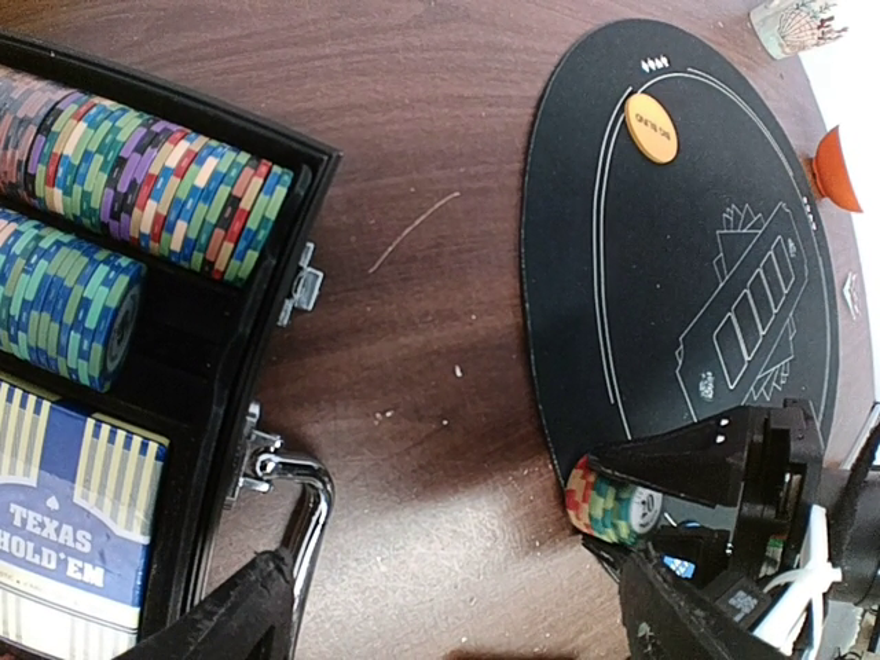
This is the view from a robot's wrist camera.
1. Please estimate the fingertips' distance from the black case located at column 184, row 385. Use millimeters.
107 mm
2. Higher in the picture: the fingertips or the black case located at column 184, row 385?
the black case located at column 184, row 385
